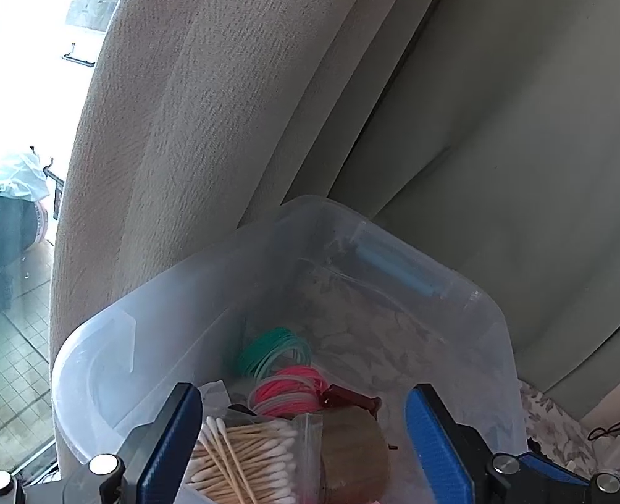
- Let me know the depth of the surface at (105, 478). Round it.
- Roughly 6 centimetres
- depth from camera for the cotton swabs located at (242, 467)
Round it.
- Roughly 18 centimetres
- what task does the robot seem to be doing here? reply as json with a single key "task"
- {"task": "picking up an item from a plastic bin or placing one in it"}
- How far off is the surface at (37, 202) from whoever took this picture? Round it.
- Roughly 94 centimetres
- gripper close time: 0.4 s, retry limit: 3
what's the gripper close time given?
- 0.4 s
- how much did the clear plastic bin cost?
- i can't tell its price from the photo.
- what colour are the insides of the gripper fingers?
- blue
